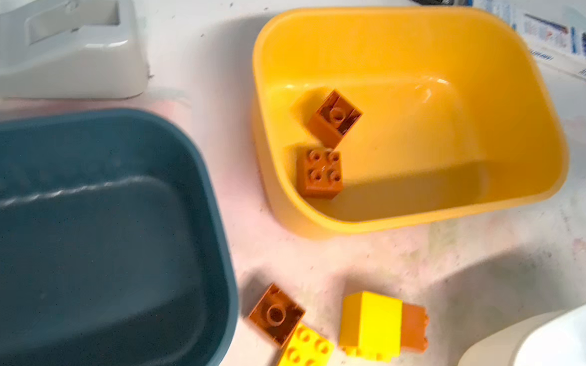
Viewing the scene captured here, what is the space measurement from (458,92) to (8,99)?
1.331ft

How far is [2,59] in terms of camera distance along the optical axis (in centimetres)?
21.8

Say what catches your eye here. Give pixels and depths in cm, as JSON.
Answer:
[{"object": "dark blue tub", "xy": [87, 234], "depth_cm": 22.3}, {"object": "grey tape dispenser", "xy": [61, 45], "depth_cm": 22.2}, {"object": "small printed box", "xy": [568, 45], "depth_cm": 44.8}]

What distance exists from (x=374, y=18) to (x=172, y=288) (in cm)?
25.5

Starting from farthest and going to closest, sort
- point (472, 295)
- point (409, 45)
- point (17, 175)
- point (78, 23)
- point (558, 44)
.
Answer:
point (558, 44) > point (409, 45) > point (472, 295) > point (78, 23) > point (17, 175)

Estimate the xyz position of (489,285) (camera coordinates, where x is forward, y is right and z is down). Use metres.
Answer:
(0.319, 0.174, 0.090)

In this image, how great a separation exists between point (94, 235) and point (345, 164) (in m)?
0.213

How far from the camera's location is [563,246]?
1.190 ft

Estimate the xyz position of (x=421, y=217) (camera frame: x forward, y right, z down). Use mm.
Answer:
(240, 84, 24)

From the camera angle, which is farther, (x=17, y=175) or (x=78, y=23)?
(x=78, y=23)

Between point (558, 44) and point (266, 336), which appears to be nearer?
point (266, 336)

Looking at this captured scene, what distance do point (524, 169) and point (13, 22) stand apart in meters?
0.408

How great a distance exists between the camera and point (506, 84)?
34.5 centimetres

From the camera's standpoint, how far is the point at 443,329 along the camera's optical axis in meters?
0.288

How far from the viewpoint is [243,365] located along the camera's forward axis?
22.6cm

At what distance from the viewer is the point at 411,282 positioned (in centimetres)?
29.5

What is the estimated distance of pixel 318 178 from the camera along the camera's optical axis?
0.908 ft

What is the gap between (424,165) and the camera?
0.342 m
